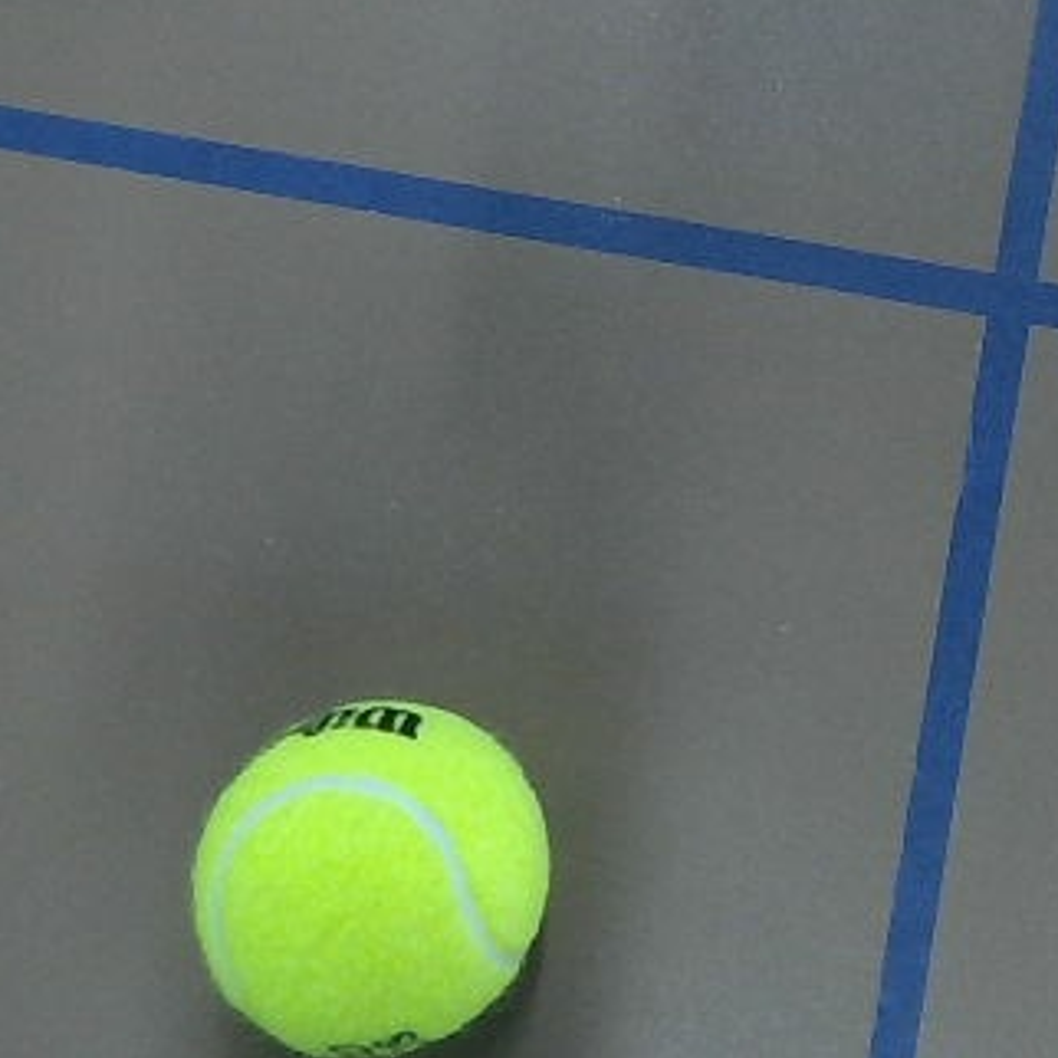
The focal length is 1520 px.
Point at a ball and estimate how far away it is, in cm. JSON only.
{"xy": [372, 865], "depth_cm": 28.0}
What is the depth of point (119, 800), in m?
0.34
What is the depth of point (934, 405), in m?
0.35
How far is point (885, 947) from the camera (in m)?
0.34
